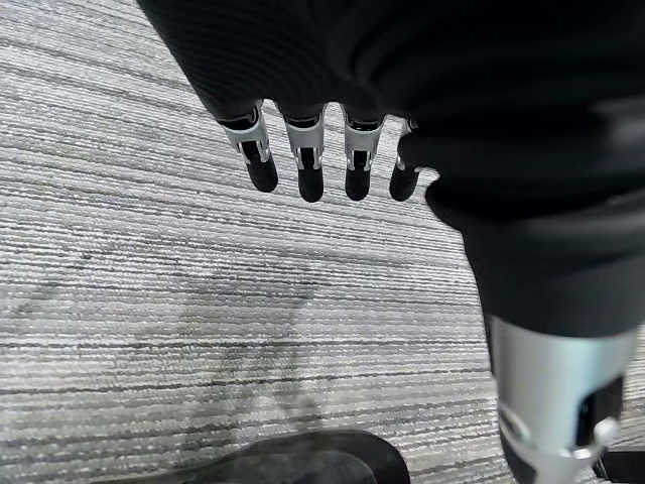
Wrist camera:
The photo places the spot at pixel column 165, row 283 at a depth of twenty-three centimetres.
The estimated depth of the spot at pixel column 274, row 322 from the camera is twenty-five centimetres.
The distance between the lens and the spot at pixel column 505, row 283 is six centimetres.
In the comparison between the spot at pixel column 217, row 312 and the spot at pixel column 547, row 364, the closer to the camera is the spot at pixel column 547, row 364.
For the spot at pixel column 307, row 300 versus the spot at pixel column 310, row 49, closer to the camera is the spot at pixel column 310, row 49.
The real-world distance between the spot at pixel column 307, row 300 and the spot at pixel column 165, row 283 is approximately eleven centimetres.
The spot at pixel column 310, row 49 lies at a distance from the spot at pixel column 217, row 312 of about twenty-one centimetres.
